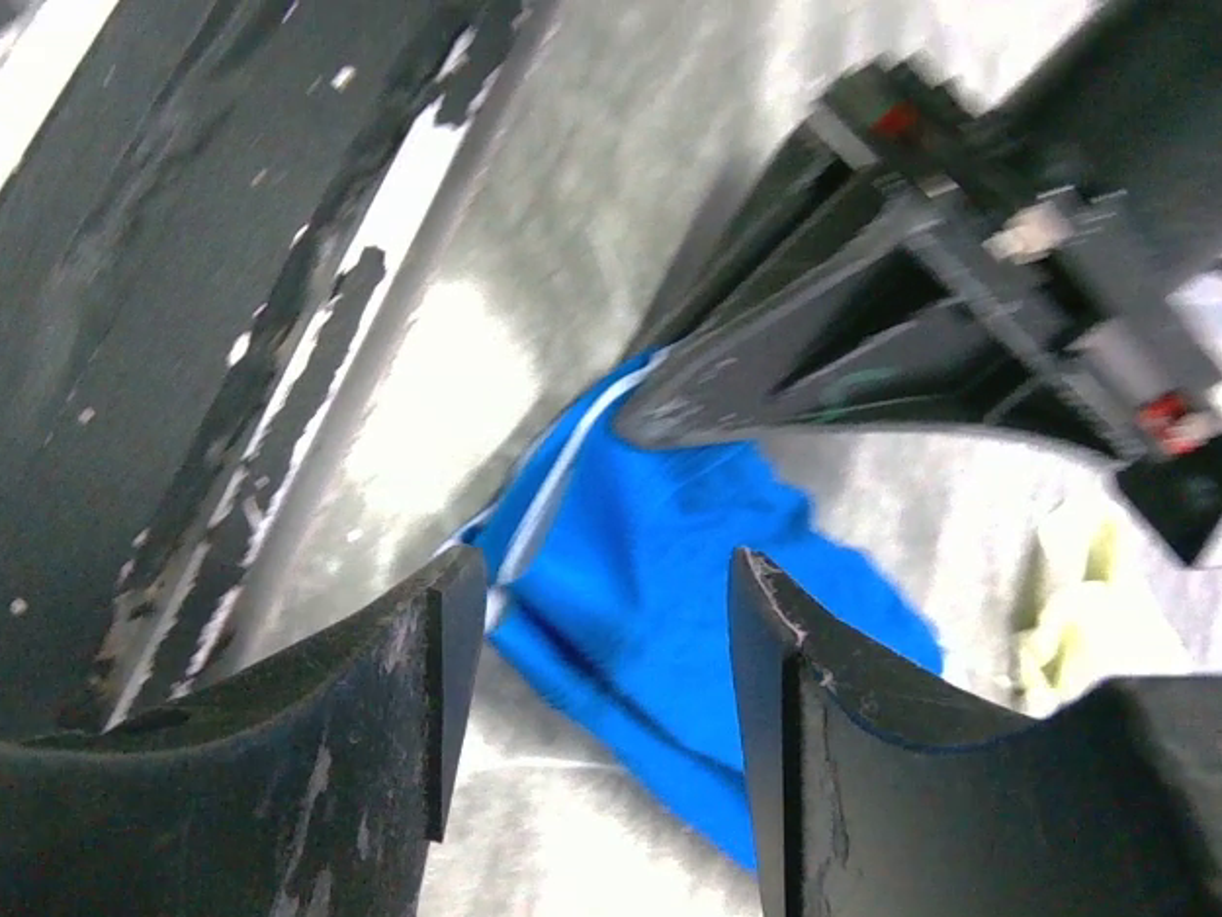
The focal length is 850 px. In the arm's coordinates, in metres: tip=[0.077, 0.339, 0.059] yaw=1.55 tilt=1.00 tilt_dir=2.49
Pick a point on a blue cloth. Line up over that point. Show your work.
Blue cloth: at (609, 597)
Spot straight below the gripper: (456, 528)
Gap right in the picture ~ 0.027 m
Gap up in the picture ~ -0.016 m
Picture right, in the arm's axes = (cos(yaw), sin(yaw)) = (cos(1.55), sin(1.55)) = (0.021, 1.000)
Picture up, in the arm's axes = (-sin(yaw), cos(yaw)) = (-1.000, 0.021)
Move = gap right * picture right + gap up * picture up = 0.027 * (0.021, 1.000) + (-0.016) * (-1.000, 0.021) = (0.017, 0.027) m
Goal = tip + move = (0.077, 0.339) + (0.017, 0.027) = (0.094, 0.366) m
Distance to move = sqrt(0.017**2 + 0.027**2) = 0.032 m
Lined up before the move (within 0.02 m)? 0.032 >= 0.02, so no
